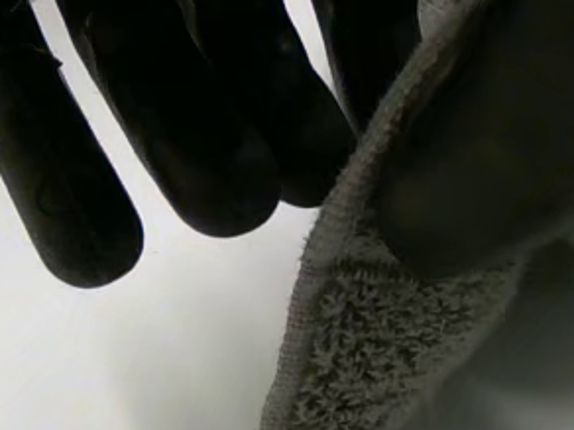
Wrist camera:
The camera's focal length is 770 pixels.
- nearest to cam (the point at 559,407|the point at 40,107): the point at 40,107
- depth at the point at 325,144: 137 mm
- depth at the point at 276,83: 140 mm
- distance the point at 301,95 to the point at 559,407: 87 mm
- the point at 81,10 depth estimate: 138 mm
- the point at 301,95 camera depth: 140 mm
